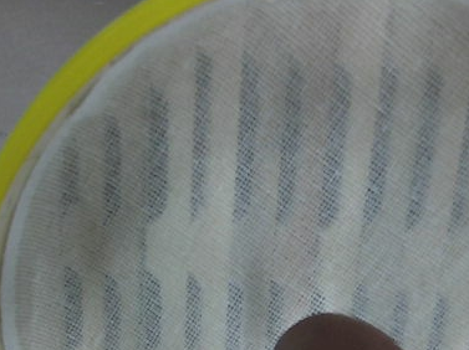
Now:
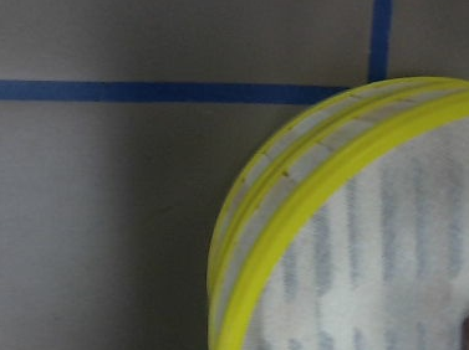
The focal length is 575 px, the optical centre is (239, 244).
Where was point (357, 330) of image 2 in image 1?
[191, 277]
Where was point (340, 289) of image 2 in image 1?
[173, 217]
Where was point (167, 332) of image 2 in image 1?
hidden
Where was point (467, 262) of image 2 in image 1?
[344, 211]
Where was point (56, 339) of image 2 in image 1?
out of view
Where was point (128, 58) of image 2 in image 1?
out of view
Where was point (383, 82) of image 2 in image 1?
out of view
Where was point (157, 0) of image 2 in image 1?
out of view
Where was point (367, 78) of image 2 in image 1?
out of view
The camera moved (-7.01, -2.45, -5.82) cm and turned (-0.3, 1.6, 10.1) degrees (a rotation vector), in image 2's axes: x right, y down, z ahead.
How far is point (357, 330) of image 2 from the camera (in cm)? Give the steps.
In image 1: (191, 277)
Lens distortion: small
Corrected for the turn = (191, 277) rotated by (0.3, -1.6, -10.1) degrees = (181, 283)
Parallax in x = 181 − 357 = -176 px
Pixels from centre = 181 − 239 = -58 px
Depth = (focal length × move right − pixels from centre × move ahead) ÷ parallax = (575 × (-7.01) − (-58) × (-5.82)) ÷ (-176) = (-4030.75 − 337.56) ÷ (-176) = -4368.31 ÷ (-176) = 24.8 cm
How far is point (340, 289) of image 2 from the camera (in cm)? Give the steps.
In image 1: (173, 217)
Lens distortion: small
Corrected for the turn = (173, 217) rotated by (0.3, -1.6, -10.1) degrees = (153, 227)
Parallax in x = 153 − 340 = -187 px
Pixels from centre = 153 − 239 = -86 px
Depth = (focal length × move right − pixels from centre × move ahead) ÷ parallax = (575 × (-7.01) − (-86) × (-5.82)) ÷ (-187) = (-4030.75 − 500.52) ÷ (-187) = -4531.27 ÷ (-187) = 24.2 cm
